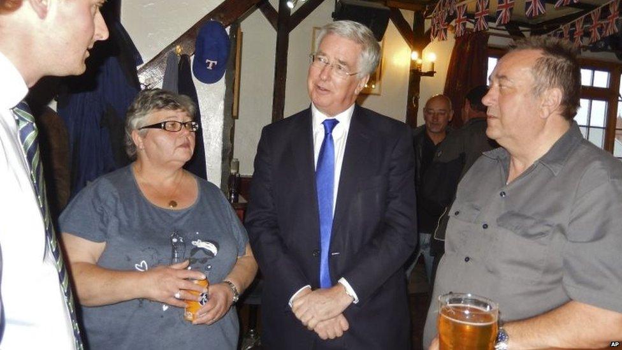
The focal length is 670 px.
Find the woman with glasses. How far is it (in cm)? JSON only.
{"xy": [157, 240], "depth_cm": 189.5}
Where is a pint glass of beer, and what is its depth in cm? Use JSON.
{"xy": [194, 304], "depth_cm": 182.5}
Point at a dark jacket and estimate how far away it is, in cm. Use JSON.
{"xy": [352, 232], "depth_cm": 185.3}
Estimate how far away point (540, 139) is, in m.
1.674
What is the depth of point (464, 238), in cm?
172.6
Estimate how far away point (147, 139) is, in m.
2.033
